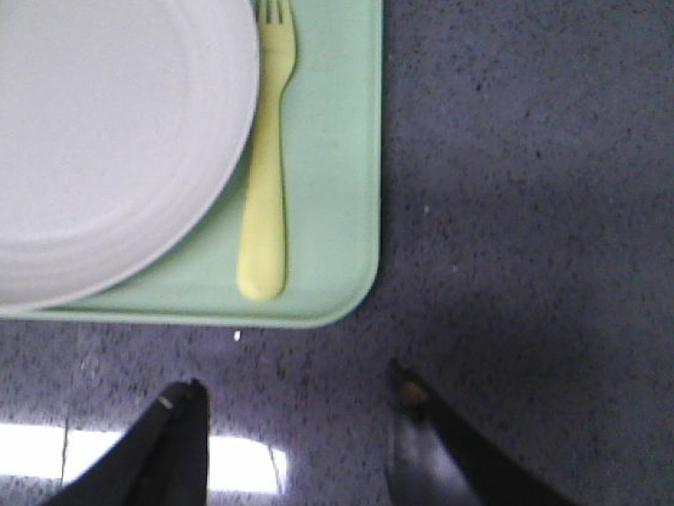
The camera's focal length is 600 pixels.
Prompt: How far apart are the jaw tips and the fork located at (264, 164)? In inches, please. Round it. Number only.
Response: 7

